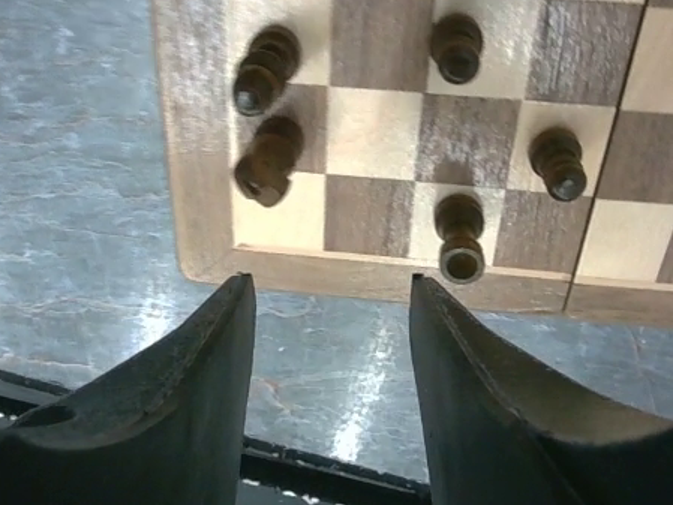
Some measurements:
the spot at pixel (239, 267) camera distance: 9.5 inches.
distance the spot at pixel (239, 267) to the spot at pixel (541, 312): 4.4 inches.
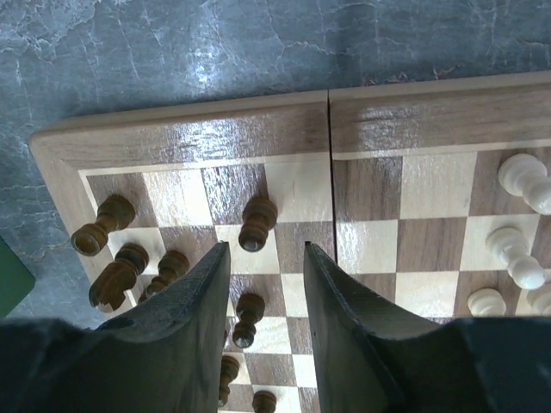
the spot at pixel (396, 295) camera distance: 7.5 inches.
distance the spot at pixel (263, 66) to the spot at pixel (396, 295): 5.1 inches.
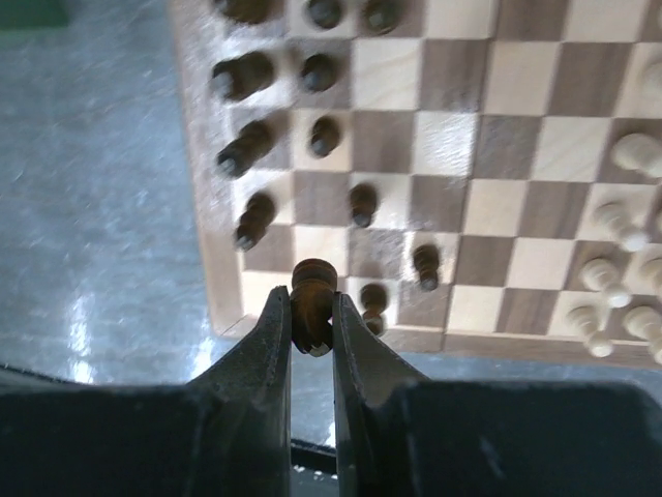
the spot at pixel (286, 318) camera distance: 4.5 inches.
distance the spot at pixel (286, 318) to the spot at pixel (322, 459): 11.6 inches.
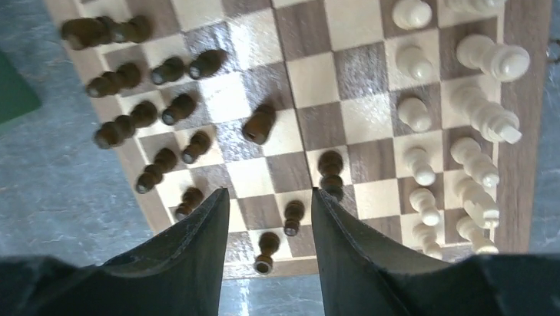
the spot at pixel (544, 37) camera distance: 7.1 inches.
distance the spot at pixel (365, 294) to the spot at pixel (356, 215): 7.4 inches.
